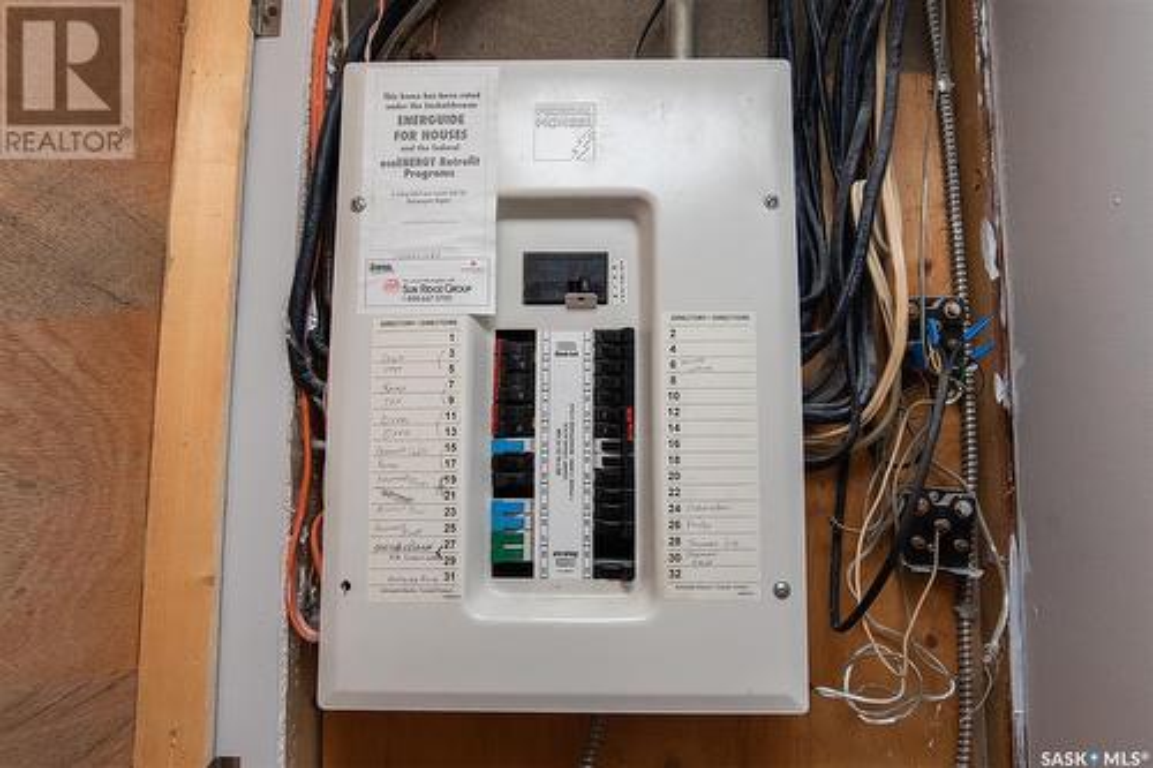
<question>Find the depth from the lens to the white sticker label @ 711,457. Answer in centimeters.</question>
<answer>It's 79.1 cm away.</answer>
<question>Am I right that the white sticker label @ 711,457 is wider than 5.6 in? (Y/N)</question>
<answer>N.</answer>
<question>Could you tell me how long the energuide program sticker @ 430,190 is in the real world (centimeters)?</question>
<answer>Roughly 20.3 cm.</answer>
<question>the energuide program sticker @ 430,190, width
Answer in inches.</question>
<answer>4.2 in, roughly.</answer>
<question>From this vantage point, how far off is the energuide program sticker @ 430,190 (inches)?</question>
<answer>Approximately 32.4 in.</answer>
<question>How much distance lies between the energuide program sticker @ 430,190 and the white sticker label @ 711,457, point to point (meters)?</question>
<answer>Somewhere around 0.319 m.</answer>
